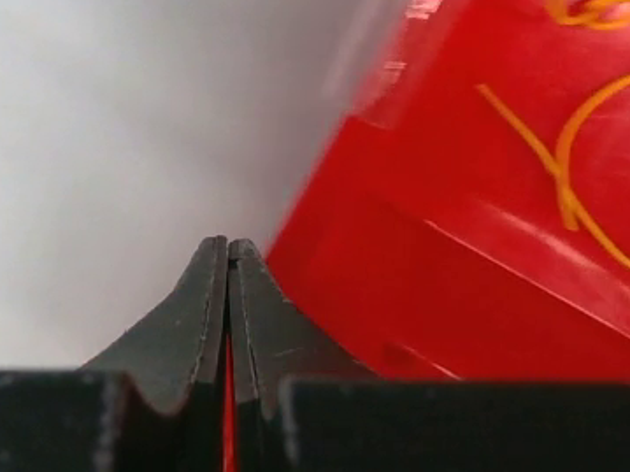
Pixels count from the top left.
Of the spot at pixel column 165, row 392 and the spot at pixel column 353, row 55, the one farther from the camera is the spot at pixel column 353, row 55.
Measured from the camera, the farther of the spot at pixel column 34, row 281 and the spot at pixel column 583, row 350 is the spot at pixel column 34, row 281.
The 3D distance between the spot at pixel column 386, row 207 and the spot at pixel column 353, row 55 comes to 4.8 cm.
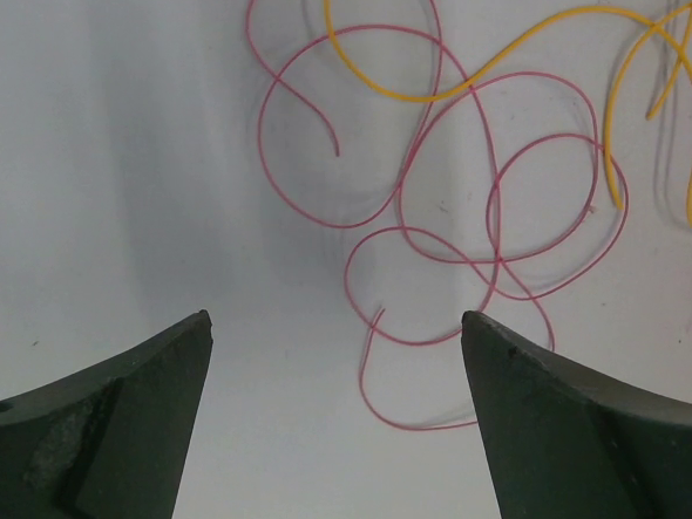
The 3D distance between the spot at pixel column 230, row 364 and the spot at pixel column 463, row 507 comes to 14.3 cm.
